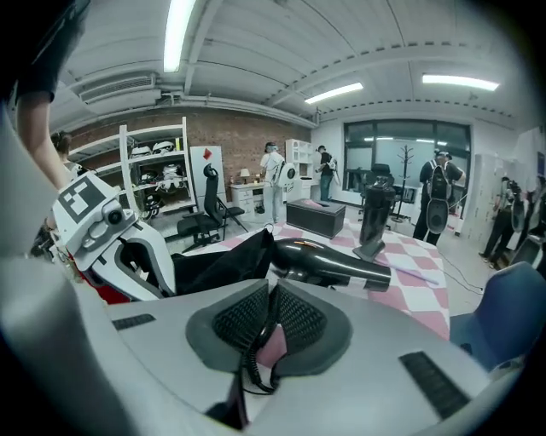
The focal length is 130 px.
[INFO] viewer distance to the surface at 210,181: 5.2ft
[INFO] depth of the surface at 310,205: 1.5ft
[INFO] Euclidean distance the surface at 296,112 to the surface at 310,205: 14.1ft
[INFO] d(the surface at 201,134, the surface at 253,132): 4.3ft
